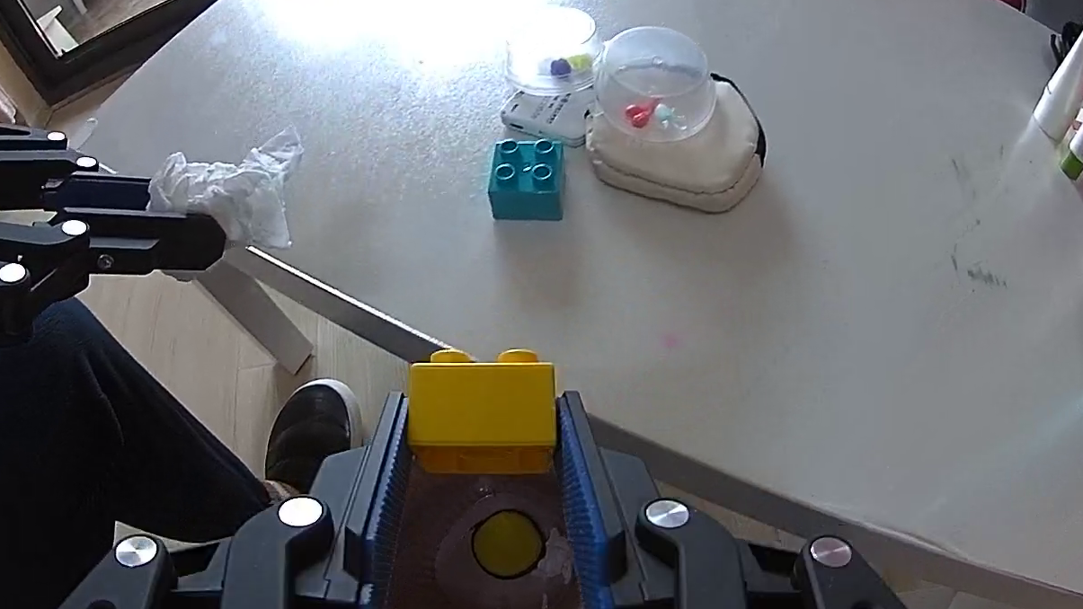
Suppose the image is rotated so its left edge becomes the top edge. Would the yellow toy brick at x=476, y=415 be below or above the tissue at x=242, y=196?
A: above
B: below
B
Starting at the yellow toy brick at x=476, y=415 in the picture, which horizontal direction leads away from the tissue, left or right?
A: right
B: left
A
